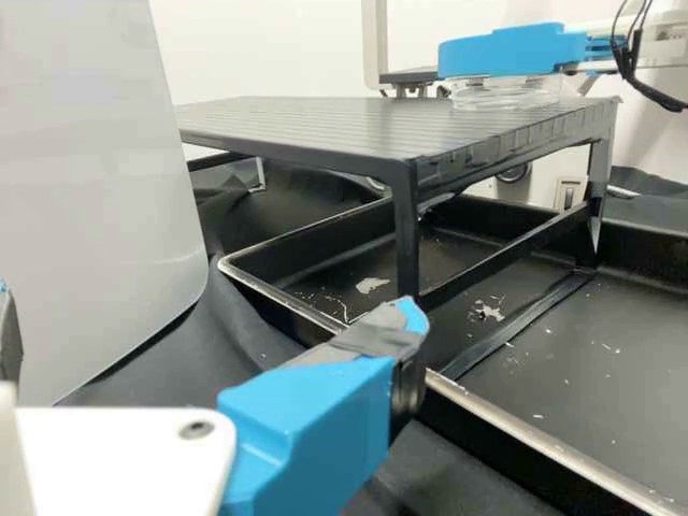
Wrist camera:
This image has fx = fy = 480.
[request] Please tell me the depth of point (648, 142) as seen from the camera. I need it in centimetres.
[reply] 66.2
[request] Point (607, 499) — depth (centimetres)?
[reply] 18.8
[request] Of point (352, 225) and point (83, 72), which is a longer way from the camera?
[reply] point (352, 225)
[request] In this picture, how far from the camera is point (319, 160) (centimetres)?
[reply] 28.6
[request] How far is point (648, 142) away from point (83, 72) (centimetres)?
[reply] 68.1
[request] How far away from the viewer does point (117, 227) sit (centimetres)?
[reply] 33.9
